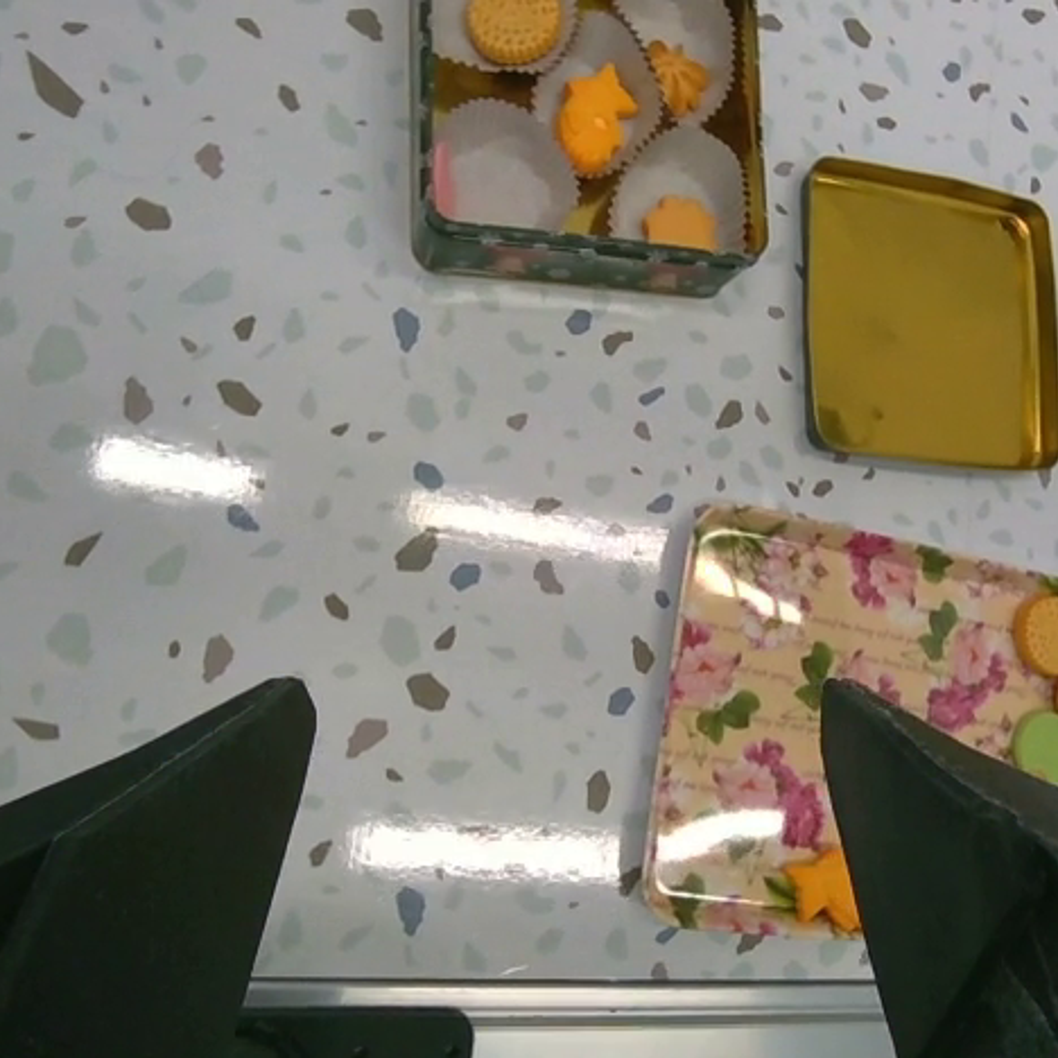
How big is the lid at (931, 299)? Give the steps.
Actual size ≈ 17.8 cm
Edges: (931, 175), (931, 464)
Apparent size = 464 - 175 = 289 px
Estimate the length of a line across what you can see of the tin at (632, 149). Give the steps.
Actual size ≈ 17.9 cm
Edges: (412, 149), (765, 149)
Apparent size = 765 - 412 = 353 px
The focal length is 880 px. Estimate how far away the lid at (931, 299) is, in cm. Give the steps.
Depth = focal length × actual size / apparent size = 880 × 17.8 / 289 = 54.2 cm
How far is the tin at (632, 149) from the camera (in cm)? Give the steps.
Depth = focal length × actual size / apparent size = 880 × 17.9 / 353 = 44.6 cm
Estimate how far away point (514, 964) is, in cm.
41.6
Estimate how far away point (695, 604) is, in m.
0.461
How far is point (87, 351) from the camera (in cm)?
38.4
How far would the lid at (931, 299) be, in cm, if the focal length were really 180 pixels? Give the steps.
Depth = focal length × actual size / apparent size = 180 × 17.8 / 289 = 11.1 cm
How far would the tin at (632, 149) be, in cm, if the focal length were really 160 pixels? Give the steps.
Depth = focal length × actual size / apparent size = 160 × 17.9 / 353 = 8.1 cm
